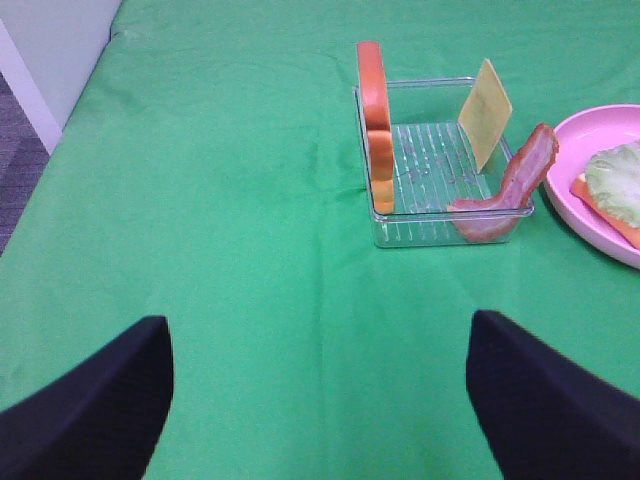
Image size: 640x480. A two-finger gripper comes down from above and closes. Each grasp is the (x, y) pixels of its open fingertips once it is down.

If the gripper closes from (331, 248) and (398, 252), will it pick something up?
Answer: No

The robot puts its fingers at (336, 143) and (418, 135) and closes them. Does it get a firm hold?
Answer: Yes

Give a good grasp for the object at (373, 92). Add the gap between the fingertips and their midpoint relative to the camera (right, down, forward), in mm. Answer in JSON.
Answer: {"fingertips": [[347, 140], [407, 132]], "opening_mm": 50, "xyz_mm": [48, -66, 400]}

